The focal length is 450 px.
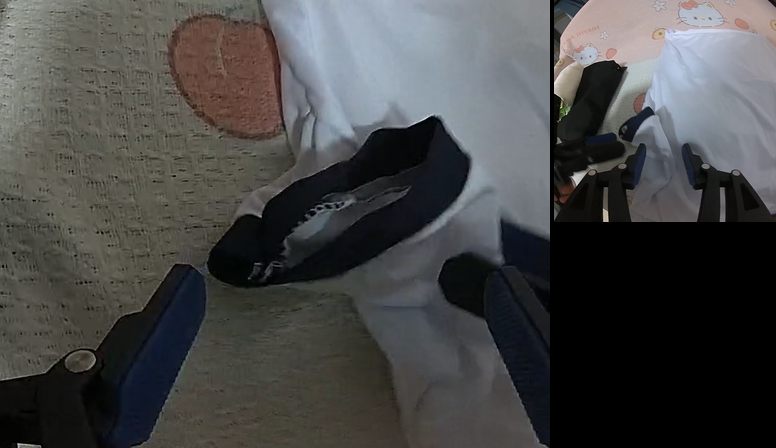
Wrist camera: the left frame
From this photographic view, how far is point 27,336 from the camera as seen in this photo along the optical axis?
12.3 cm

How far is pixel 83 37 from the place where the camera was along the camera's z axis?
0.144 meters

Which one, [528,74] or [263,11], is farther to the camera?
[528,74]

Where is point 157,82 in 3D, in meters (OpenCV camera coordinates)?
(-0.045, -0.051, 0.155)

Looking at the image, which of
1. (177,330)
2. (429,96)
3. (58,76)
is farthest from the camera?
(429,96)

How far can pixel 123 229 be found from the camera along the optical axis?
0.143 metres

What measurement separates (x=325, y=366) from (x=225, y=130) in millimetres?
97

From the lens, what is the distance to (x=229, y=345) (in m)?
0.152

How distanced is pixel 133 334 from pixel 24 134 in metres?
0.086

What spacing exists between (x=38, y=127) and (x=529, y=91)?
0.876 ft

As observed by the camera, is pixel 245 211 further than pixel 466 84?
No

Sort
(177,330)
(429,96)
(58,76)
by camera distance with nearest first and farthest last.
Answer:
(177,330) < (58,76) < (429,96)

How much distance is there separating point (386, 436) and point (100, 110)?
16.8 cm

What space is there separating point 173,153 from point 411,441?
0.496 feet

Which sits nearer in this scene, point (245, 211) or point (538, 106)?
point (245, 211)

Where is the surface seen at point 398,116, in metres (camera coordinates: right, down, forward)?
(0.054, -0.047, 0.186)

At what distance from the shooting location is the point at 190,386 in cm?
14.4

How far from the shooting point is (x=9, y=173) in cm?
12.7

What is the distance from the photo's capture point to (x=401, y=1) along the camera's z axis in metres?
0.201

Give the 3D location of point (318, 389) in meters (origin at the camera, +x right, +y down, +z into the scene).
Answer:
(0.014, 0.064, 0.162)

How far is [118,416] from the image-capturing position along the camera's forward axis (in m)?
0.073

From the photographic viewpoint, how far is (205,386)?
146 millimetres

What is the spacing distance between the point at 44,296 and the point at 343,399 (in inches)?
4.47
